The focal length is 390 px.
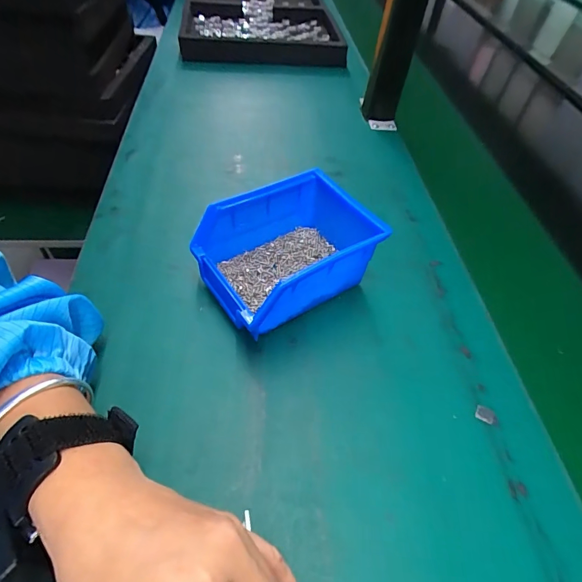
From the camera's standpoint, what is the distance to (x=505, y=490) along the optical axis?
276 mm

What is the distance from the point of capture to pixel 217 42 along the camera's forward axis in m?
0.66

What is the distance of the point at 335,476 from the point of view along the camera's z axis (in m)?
0.27

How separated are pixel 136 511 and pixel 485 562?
218 mm

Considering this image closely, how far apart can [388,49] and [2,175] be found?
25.24 inches

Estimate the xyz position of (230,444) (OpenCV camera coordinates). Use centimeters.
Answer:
(-4.3, 11.0, 28.0)

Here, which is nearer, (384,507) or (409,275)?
(384,507)

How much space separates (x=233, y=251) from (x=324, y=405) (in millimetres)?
164

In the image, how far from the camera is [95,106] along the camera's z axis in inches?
22.70

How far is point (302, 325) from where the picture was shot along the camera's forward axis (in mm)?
349

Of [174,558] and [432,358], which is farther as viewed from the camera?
[432,358]

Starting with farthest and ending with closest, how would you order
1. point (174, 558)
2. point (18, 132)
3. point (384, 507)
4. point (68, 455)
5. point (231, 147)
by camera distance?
point (18, 132)
point (231, 147)
point (384, 507)
point (68, 455)
point (174, 558)

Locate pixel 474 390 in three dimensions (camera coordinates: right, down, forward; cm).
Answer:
(15.1, 8.2, 32.2)

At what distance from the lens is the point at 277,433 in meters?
0.29

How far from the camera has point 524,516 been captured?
0.27 metres

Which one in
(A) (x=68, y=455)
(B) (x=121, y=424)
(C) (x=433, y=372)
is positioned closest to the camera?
(A) (x=68, y=455)

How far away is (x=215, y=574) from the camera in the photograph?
151 millimetres

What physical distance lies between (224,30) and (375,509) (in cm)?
83.0

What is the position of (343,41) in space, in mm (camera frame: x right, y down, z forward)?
(95, -451, 710)

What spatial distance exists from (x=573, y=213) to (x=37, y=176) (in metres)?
1.96

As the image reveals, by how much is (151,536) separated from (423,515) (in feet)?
0.61

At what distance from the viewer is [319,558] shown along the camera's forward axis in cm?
24.1

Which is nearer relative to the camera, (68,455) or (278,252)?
(68,455)
